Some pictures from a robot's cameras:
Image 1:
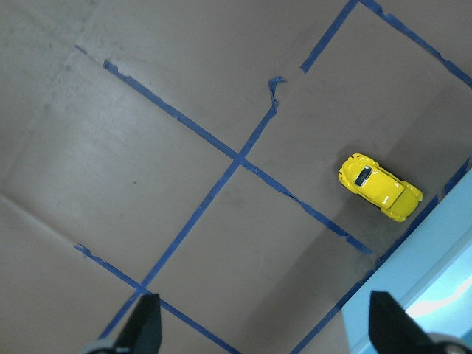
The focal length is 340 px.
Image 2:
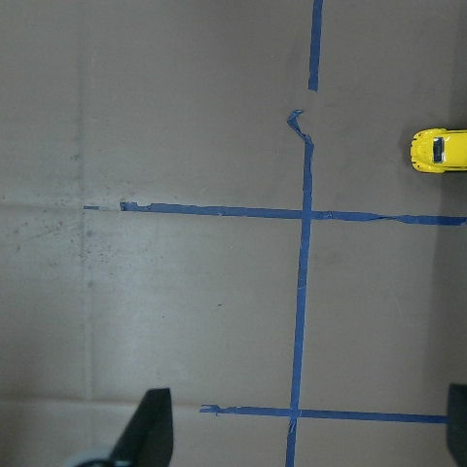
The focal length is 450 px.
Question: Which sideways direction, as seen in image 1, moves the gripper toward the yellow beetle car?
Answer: Right

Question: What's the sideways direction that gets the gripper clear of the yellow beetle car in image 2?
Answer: Left

